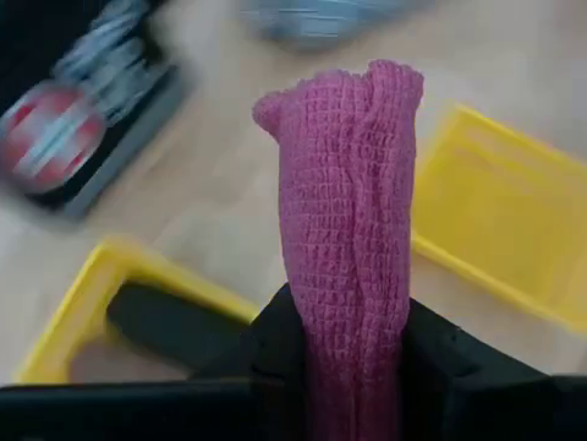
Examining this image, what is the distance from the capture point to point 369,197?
7.7 centimetres

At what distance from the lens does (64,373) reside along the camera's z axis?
25.5 centimetres

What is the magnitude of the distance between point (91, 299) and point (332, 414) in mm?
237

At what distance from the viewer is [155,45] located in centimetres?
29.9

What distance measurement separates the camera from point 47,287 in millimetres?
314

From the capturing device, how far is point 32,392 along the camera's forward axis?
0.03 m

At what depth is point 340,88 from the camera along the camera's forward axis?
3.22 inches

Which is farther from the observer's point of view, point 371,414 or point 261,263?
point 261,263

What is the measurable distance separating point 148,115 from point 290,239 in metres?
0.29

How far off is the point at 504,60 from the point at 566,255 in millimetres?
188

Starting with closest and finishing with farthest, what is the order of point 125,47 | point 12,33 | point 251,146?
point 12,33, point 125,47, point 251,146

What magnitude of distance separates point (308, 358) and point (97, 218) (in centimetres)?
30.6

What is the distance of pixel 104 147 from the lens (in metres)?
0.30

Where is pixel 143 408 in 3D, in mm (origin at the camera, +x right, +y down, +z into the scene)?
(-13, 16, 35)

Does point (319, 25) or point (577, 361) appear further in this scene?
point (319, 25)

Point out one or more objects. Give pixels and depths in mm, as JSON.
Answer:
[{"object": "pink flat bar", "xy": [349, 210], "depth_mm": 77}]

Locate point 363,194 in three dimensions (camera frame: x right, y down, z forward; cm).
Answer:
(1.4, -0.5, 7.7)

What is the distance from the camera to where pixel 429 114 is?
0.35 metres
